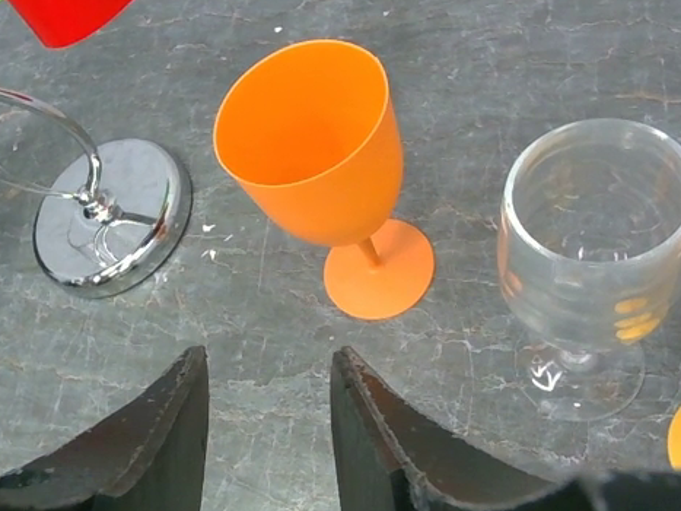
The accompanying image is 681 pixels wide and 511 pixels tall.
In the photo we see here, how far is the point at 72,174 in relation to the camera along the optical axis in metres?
0.529

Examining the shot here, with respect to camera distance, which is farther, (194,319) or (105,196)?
(105,196)

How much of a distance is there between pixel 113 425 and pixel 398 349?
31.6 cm

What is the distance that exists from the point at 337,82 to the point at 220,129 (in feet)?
0.208

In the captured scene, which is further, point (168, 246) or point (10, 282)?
point (10, 282)

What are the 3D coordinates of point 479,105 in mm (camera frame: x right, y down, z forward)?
(97, -106, 468)

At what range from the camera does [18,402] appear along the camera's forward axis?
46.2 centimetres

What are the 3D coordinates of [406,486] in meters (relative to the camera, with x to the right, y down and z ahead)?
(0.007, 0.025, 0.069)

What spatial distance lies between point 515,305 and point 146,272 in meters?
0.312

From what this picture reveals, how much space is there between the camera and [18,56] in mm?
678

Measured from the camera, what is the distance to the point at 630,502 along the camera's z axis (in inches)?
1.36

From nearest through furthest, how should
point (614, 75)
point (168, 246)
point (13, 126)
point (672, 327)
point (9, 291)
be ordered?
point (672, 327) < point (614, 75) < point (168, 246) < point (9, 291) < point (13, 126)

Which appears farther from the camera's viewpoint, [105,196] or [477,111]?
[105,196]

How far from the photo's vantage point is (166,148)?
21.33 inches

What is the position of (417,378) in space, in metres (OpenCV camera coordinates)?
(0.046, 0.075, 0.387)

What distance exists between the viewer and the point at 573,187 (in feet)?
0.784

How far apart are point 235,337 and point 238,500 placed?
0.109m

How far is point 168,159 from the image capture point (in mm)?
509

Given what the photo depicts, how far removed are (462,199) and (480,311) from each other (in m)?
0.083

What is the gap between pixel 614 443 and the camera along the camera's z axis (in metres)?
0.343

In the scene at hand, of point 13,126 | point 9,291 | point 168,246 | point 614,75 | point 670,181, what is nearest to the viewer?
point 670,181

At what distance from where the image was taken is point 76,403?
1.464 ft

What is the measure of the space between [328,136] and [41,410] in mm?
305
